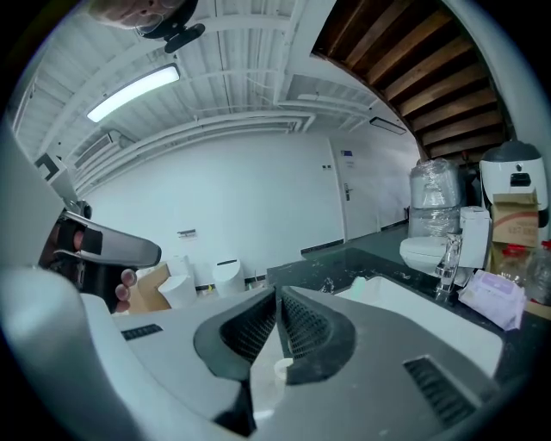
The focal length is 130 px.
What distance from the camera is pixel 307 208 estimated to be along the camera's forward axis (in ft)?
7.655

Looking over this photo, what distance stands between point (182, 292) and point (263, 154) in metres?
2.574

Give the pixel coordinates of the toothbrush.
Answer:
(278, 367)

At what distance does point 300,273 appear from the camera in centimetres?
51.8

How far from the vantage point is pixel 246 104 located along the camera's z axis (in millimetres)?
1676

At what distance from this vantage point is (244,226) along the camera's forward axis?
215.9 cm

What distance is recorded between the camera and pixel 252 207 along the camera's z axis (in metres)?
2.167

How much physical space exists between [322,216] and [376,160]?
2142 mm

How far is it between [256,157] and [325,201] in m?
1.505

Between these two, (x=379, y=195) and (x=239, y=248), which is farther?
(x=379, y=195)

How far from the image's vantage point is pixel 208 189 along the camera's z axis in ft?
6.662

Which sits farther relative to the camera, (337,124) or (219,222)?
(337,124)

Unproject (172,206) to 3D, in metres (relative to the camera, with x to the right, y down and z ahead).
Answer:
(-1.850, -0.268, 1.933)

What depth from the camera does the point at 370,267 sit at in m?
0.445

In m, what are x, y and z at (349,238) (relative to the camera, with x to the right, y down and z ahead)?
(1.516, 0.354, 2.524)

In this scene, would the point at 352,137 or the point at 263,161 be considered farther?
the point at 352,137

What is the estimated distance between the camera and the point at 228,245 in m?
2.129

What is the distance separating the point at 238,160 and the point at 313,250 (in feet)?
7.009
